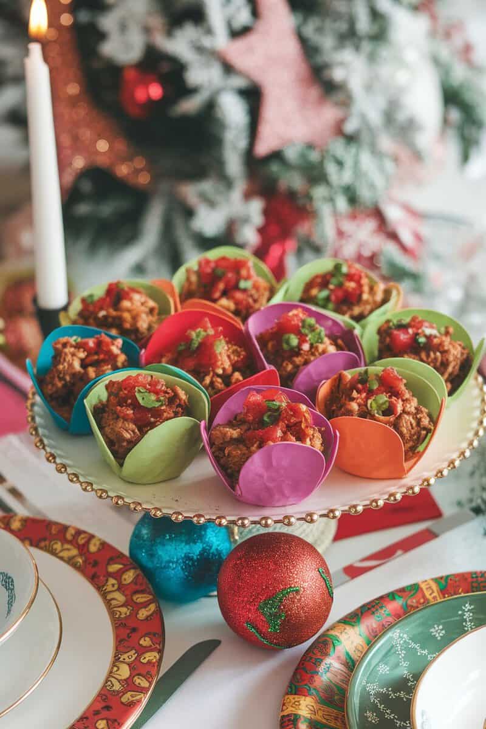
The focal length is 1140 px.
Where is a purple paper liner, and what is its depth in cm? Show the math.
Position in the image: (277, 458)
Edges: (201, 434), (326, 474)
Apparent span = sqrt((326 - 201)**2 + (474 - 434)**2) = 131 px
True span ~ 6.9 cm
Distance = focal length * true span / apparent span = 1140 * 6.9 / 131 = 60.0 cm
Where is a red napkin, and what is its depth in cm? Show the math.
Position in the image: (390, 515)
Edges: (337, 530), (437, 503)
Apparent span = sqrt((437 - 337)**2 + (530 - 503)**2) = 104 px
True span ~ 6.6 cm
Distance = focal length * true span / apparent span = 1140 * 6.6 / 104 = 72.3 cm
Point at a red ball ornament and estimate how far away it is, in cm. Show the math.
Position in the image: (274, 590)
Edges: (241, 542), (310, 637)
Apparent span = sqrt((310 - 241)**2 + (637 - 542)**2) = 117 px
True span ~ 6.2 cm
Distance = focal length * true span / apparent span = 1140 * 6.2 / 117 = 60.4 cm
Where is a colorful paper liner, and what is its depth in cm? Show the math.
Position in the image: (229, 331)
Edges: (158, 327), (279, 383)
Apparent span = sqrt((279 - 158)**2 + (383 - 327)**2) = 133 px
True span ~ 8.2 cm
Distance = focal length * true span / apparent span = 1140 * 8.2 / 133 = 70.3 cm
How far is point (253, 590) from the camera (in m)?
0.598
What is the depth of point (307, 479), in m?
0.598
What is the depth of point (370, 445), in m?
0.616
